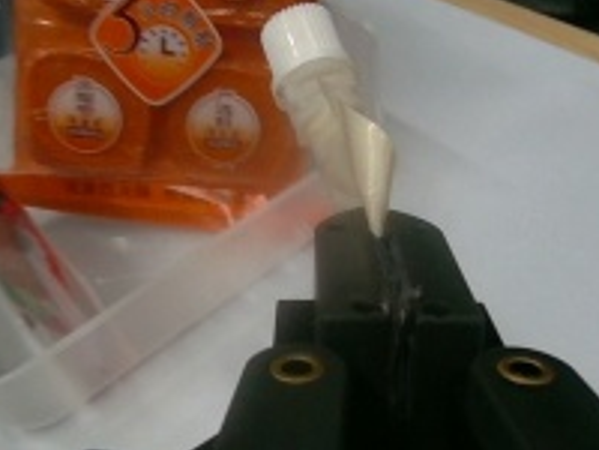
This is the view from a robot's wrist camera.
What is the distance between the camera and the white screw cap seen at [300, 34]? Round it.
Depth: 12 centimeters.
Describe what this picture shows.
A black gripper is at the end of a crumpled, cream-coloured tube with a white cap, with an orange package and a translucent plastic container on a pale surface behind it.
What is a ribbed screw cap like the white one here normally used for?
It is used to close a tube or bottle so the contents don't leak or dry out.
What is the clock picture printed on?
The clock picture is on the orange package.
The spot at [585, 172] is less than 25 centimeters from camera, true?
no
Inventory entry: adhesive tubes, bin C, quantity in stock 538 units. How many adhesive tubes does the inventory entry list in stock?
The entry lists 538 units in stock.
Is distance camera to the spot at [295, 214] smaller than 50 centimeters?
yes
